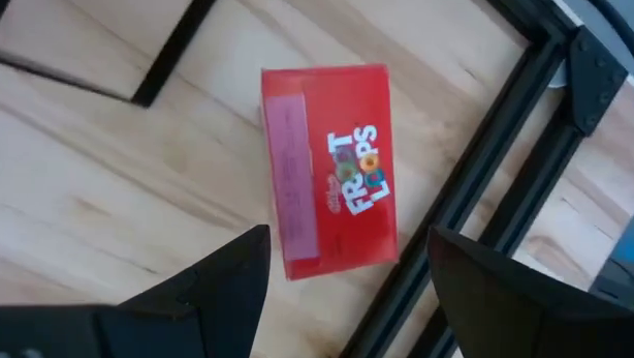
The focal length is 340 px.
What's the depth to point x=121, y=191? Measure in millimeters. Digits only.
209
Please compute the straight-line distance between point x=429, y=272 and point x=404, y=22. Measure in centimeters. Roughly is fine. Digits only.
18
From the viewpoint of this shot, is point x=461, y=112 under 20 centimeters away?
No
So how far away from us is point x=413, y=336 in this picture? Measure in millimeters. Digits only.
262
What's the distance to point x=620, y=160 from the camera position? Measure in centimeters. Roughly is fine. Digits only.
30
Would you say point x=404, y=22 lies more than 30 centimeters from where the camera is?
No
